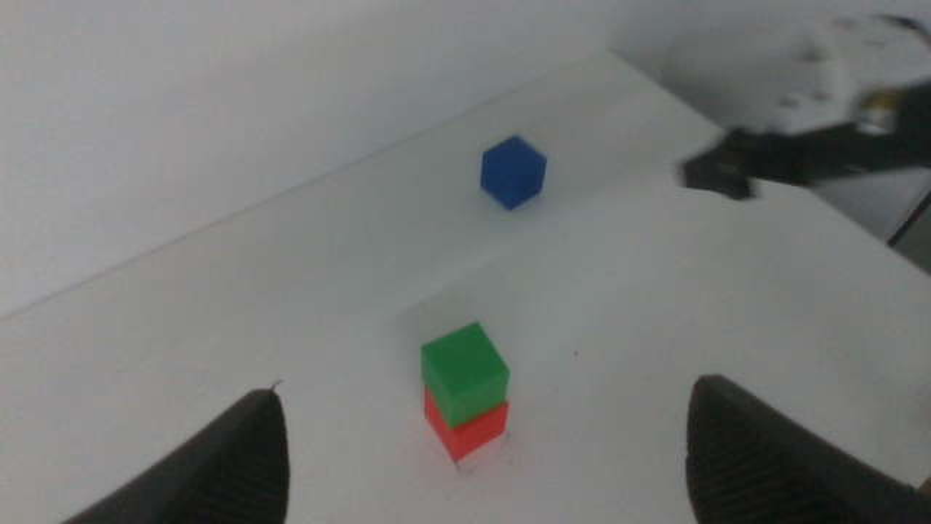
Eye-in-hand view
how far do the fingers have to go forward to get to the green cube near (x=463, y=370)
32.5 cm
